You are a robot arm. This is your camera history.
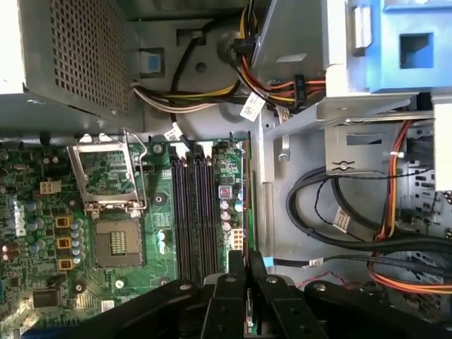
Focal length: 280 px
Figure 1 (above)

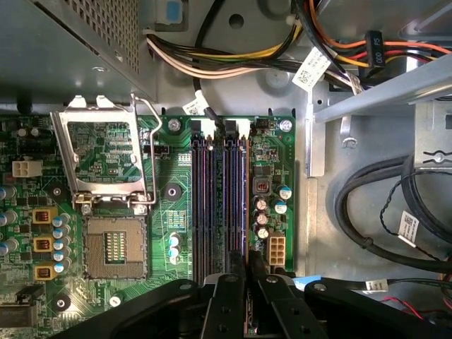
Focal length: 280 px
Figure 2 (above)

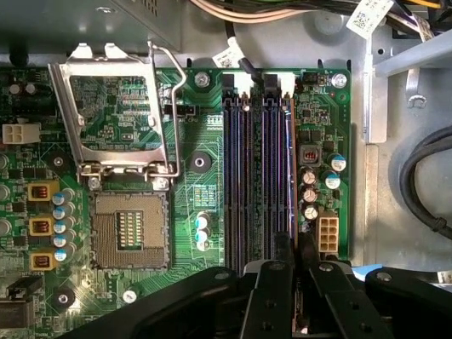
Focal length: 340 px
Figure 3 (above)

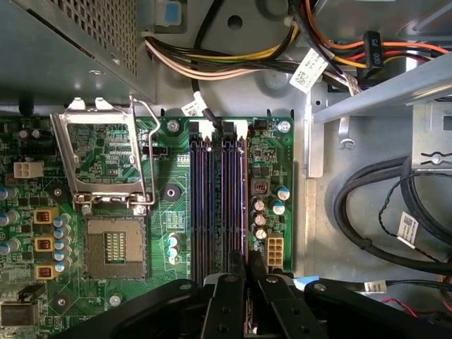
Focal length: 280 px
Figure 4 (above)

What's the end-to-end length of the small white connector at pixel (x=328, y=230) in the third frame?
around 0.8 inches

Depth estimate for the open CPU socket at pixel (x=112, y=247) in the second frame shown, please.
Estimated at 7.2 inches.

